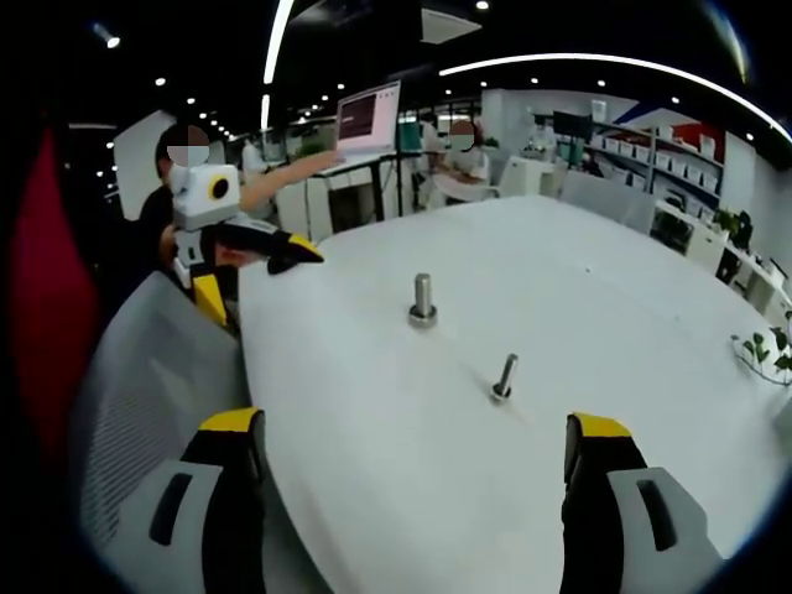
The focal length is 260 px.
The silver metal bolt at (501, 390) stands 0.055 metres high.
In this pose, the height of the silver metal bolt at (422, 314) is 0.066 metres.
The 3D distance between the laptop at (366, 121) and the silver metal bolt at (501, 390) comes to 0.893 metres.
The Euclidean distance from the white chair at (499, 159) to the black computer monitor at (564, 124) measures 1.049 metres.
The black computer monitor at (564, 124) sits 2.239 metres from the camera.
